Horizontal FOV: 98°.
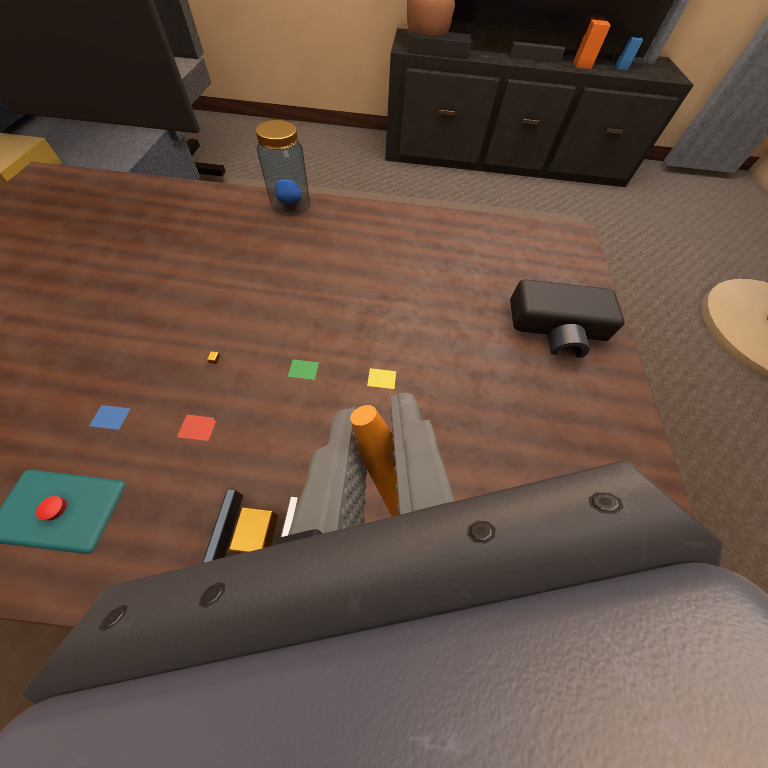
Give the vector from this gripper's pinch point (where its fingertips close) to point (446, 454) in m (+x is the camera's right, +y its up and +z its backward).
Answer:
(0.094, -0.087, -0.334)

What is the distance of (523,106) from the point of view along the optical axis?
2041 mm

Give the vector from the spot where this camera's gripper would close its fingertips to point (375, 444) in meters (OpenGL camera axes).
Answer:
(-0.001, -0.005, 0.034)

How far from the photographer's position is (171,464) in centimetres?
46.1

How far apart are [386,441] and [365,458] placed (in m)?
0.011

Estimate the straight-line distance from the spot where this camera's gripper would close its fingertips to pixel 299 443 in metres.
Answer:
0.359

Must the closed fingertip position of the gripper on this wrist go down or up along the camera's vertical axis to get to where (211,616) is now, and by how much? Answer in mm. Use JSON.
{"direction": "down", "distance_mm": 23}

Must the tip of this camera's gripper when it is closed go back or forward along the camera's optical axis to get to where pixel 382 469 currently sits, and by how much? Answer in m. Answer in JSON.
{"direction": "back", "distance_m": 0.026}

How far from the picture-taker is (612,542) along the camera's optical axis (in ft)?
0.160

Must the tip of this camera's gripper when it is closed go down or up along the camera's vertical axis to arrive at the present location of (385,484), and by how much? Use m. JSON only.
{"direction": "down", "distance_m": 0.024}

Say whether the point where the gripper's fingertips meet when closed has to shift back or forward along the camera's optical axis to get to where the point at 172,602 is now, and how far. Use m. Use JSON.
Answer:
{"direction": "back", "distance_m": 0.092}

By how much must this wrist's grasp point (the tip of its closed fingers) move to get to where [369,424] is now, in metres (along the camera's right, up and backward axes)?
(-0.003, 0.002, 0.038)

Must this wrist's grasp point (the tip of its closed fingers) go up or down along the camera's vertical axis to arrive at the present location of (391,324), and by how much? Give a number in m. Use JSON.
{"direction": "up", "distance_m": 0.125}

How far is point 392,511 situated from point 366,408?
57 millimetres

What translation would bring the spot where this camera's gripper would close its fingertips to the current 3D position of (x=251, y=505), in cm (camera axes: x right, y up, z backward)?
(-17.2, -14.4, -28.5)

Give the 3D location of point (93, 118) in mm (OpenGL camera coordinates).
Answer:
(-600, 548, -689)

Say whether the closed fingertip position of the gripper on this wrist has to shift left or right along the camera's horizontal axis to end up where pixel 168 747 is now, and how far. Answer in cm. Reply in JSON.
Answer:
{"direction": "left", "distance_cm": 2.4}

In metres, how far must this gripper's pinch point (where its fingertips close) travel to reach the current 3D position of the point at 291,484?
0.347

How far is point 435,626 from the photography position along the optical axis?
4.5 cm
